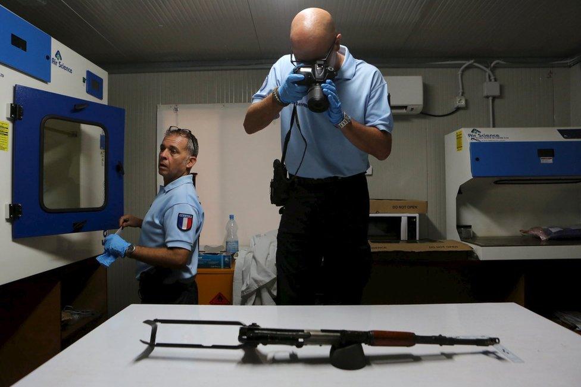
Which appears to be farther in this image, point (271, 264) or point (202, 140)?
point (202, 140)

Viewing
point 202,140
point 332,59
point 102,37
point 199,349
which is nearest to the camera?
point 199,349

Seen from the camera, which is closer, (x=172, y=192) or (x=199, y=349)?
(x=199, y=349)

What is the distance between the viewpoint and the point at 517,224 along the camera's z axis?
2939 millimetres

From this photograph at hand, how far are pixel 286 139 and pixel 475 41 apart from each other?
2.31 meters

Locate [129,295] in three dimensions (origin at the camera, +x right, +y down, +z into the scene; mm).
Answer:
(-1461, 927, 3096)

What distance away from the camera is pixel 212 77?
314cm

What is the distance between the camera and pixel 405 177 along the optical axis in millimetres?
3105

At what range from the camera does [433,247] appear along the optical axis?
2438 millimetres

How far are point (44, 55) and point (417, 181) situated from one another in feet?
9.28

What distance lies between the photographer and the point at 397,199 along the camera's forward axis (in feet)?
10.2

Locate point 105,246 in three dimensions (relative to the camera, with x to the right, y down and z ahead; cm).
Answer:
(-84, 24, 155)

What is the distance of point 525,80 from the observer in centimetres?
312

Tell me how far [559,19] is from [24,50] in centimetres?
332

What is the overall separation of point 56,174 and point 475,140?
9.16 feet

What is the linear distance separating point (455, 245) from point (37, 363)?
8.83 feet

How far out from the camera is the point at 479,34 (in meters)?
2.65

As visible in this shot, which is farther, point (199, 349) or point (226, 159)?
point (226, 159)

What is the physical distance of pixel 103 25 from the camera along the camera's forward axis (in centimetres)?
248

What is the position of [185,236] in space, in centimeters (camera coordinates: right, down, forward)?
(-47, 19, 151)

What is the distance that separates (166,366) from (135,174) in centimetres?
288

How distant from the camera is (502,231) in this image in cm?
293

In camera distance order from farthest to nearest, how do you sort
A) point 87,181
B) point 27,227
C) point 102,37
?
point 102,37, point 87,181, point 27,227
